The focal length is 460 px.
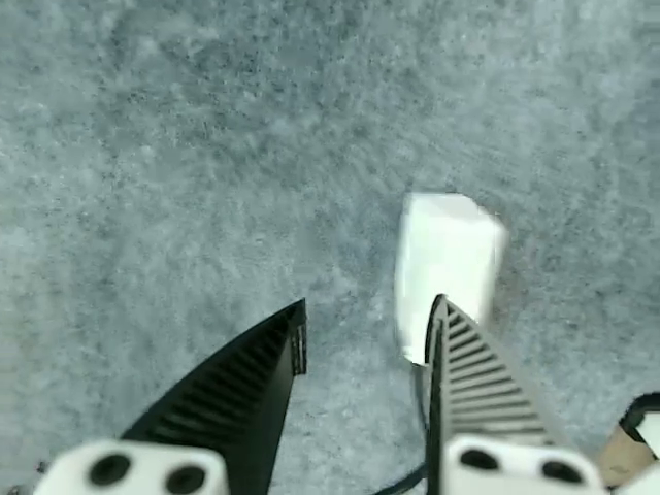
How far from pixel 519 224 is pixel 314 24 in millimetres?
94

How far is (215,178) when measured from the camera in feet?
0.54

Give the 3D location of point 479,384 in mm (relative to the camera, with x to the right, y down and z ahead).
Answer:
(30, 27, 94)

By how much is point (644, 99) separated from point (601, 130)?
14mm

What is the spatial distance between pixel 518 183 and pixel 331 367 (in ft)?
0.32

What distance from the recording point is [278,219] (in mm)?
167

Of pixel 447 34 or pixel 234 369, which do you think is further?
pixel 447 34

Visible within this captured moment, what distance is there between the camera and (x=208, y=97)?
0.15 meters

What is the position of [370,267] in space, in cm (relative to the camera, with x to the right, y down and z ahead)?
(1.5, 0.7, 17.0)

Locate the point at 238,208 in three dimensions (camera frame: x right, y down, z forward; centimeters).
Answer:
(-3.3, -1.4, 16.8)

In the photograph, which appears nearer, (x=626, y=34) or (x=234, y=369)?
(x=234, y=369)

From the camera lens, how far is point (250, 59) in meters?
0.15

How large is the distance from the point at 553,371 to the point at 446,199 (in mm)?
81

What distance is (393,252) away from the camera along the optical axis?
167 millimetres

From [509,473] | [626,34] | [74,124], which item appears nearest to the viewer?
[509,473]

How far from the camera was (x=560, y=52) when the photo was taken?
0.14m

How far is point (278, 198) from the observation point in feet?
0.54

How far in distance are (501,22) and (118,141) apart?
131 mm

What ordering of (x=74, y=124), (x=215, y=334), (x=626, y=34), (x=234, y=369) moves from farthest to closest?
(x=215, y=334) > (x=74, y=124) > (x=626, y=34) > (x=234, y=369)

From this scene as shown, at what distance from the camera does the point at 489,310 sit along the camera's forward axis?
0.562 feet

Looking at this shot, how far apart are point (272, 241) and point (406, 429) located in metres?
0.10

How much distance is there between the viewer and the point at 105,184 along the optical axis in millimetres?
170
